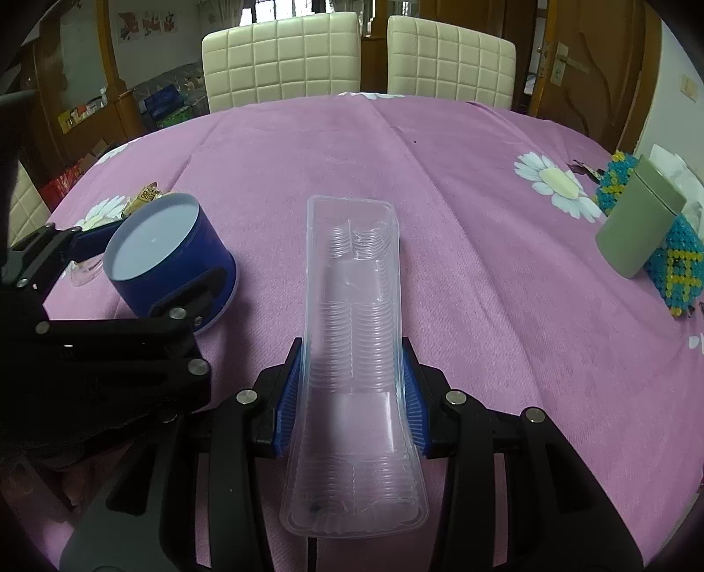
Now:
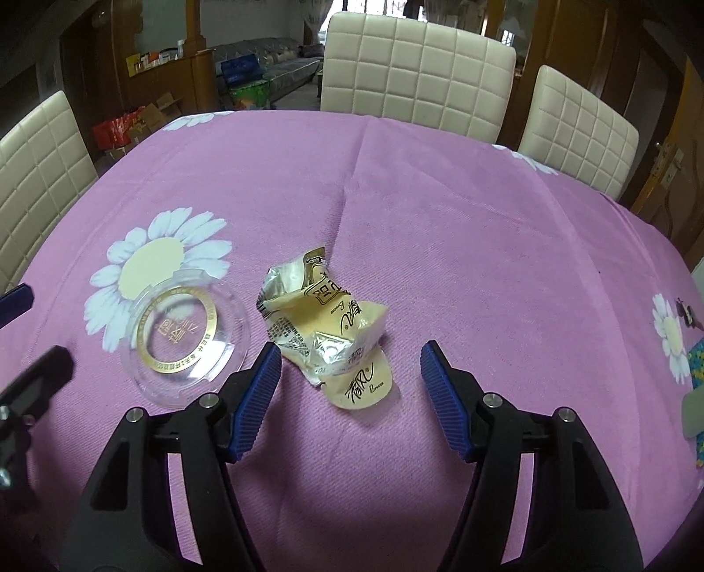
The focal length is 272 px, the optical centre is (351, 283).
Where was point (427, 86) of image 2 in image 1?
[288, 69]
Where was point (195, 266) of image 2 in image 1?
[107, 220]
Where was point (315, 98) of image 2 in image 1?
hidden
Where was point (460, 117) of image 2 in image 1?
[320, 85]
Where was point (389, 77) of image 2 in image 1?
[256, 73]
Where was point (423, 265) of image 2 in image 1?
[223, 173]
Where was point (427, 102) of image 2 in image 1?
[291, 82]
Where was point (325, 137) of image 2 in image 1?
[194, 132]
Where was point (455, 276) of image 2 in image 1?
[243, 171]
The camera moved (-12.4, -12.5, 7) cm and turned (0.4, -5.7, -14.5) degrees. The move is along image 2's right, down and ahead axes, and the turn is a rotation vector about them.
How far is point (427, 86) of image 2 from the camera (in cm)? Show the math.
In image 1: (288, 69)
Lens distortion: too large to triangulate
Depth ≈ 42.5 cm
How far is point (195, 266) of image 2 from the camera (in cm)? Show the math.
In image 1: (107, 220)
Lens distortion: too large to triangulate
Depth ≈ 16.7 cm
